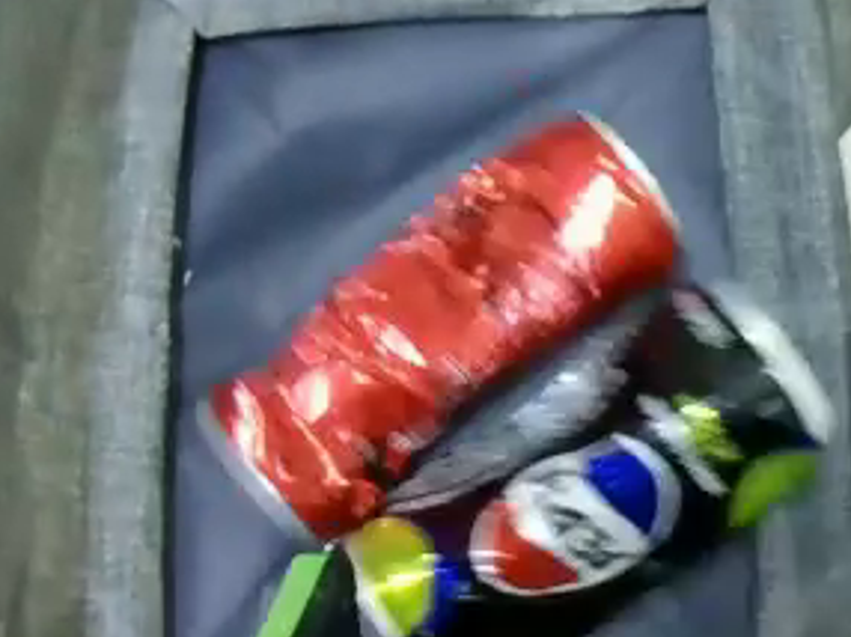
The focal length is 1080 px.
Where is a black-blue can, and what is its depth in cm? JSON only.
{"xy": [593, 522], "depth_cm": 25.1}
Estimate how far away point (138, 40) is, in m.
0.316
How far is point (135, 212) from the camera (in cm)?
31.0
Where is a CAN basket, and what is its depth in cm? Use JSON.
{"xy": [28, 194], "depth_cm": 26.7}
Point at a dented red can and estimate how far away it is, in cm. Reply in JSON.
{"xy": [444, 328], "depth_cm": 25.5}
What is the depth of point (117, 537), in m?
0.285
